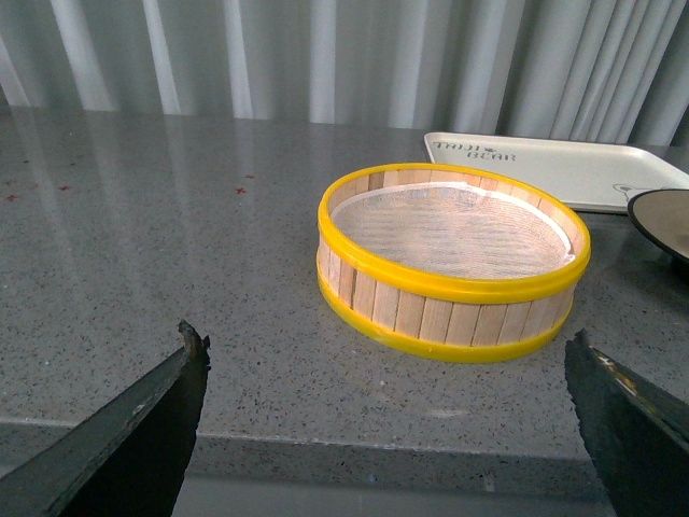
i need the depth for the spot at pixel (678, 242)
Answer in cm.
~41.4 centimetres
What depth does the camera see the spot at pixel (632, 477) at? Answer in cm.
~8.0 centimetres
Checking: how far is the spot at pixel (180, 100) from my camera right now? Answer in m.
~0.790 metres
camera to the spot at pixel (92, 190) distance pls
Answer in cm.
~51.4 centimetres
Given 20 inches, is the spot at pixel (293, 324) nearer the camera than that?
yep
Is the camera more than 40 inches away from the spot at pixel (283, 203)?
nope
